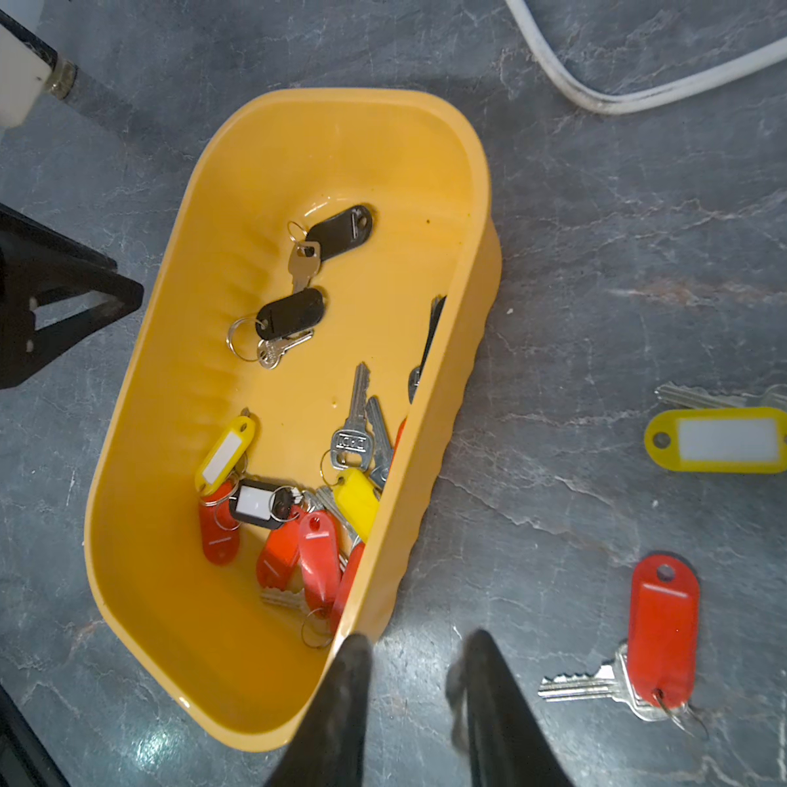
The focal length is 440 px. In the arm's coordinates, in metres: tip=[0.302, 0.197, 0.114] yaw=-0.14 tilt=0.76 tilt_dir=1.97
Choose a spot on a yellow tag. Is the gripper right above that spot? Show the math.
Yellow tag: pixel (357, 501)
Spot straight below the gripper: (528, 558)
Offset right in the picture ≈ -0.082 m
Offset up in the picture ≈ 0.021 m
Picture right, in the arm's axes = (cos(yaw), sin(yaw)) = (cos(-0.14), sin(-0.14)) = (0.990, -0.140)
Picture up, in the arm's axes = (-sin(yaw), cos(yaw)) = (0.140, 0.990)
Move = offset right × picture right + offset up × picture up = -0.082 × (0.990, -0.140) + 0.021 × (0.140, 0.990) = (-0.078, 0.032) m
Target = tip + move = (0.302, 0.197) + (-0.078, 0.032) = (0.224, 0.229) m
Distance to move = √((-0.078)² + 0.032²) = 0.084 m
Lined up (within 0.02 m)? 0.084 ≥ 0.02, so no
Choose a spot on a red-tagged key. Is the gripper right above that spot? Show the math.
Red-tagged key: pixel (663, 583)
Spot straight below the gripper: (528, 558)
Offset right in the picture ≈ 0.050 m
Offset up in the picture ≈ -0.004 m
Picture right, in the arm's axes = (cos(yaw), sin(yaw)) = (cos(-0.14), sin(-0.14)) = (0.990, -0.140)
Picture up, in the arm's axes = (-sin(yaw), cos(yaw)) = (0.140, 0.990)
Move = offset right × picture right + offset up × picture up = 0.050 × (0.990, -0.140) + (-0.004) × (0.140, 0.990) = (0.049, -0.011) m
Target = tip + move = (0.302, 0.197) + (0.049, -0.011) = (0.351, 0.186) m
Distance to move = √(0.049² + (-0.011)²) = 0.050 m
Lined up (within 0.02 m)? 0.050 ≥ 0.02, so no
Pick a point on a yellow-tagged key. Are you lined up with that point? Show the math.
Yellow-tagged key: pixel (733, 438)
Spot straight below the gripper: (528, 558)
Offset right in the picture ≈ 0.076 m
Offset up in the picture ≈ 0.046 m
Picture right, in the arm's axes = (cos(yaw), sin(yaw)) = (cos(-0.14), sin(-0.14)) = (0.990, -0.140)
Picture up, in the arm's axes = (-sin(yaw), cos(yaw)) = (0.140, 0.990)
Move = offset right × picture right + offset up × picture up = 0.076 × (0.990, -0.140) + 0.046 × (0.140, 0.990) = (0.082, 0.035) m
Target = tip + move = (0.302, 0.197) + (0.082, 0.035) = (0.384, 0.232) m
Distance to move = √(0.082² + 0.035²) = 0.089 m
Lined up (within 0.02 m)? 0.089 ≥ 0.02, so no
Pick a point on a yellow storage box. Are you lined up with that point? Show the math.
Yellow storage box: pixel (313, 151)
Spot straight below the gripper: (528, 558)
Offset right in the picture ≈ -0.094 m
Offset up in the picture ≈ 0.184 m
Picture right, in the arm's axes = (cos(yaw), sin(yaw)) = (cos(-0.14), sin(-0.14)) = (0.990, -0.140)
Picture up, in the arm's axes = (-sin(yaw), cos(yaw)) = (0.140, 0.990)
Move = offset right × picture right + offset up × picture up = -0.094 × (0.990, -0.140) + 0.184 × (0.140, 0.990) = (-0.067, 0.195) m
Target = tip + move = (0.302, 0.197) + (-0.067, 0.195) = (0.235, 0.392) m
Distance to move = √((-0.067)² + 0.195²) = 0.206 m
Lined up (within 0.02 m)? 0.206 ≥ 0.02, so no
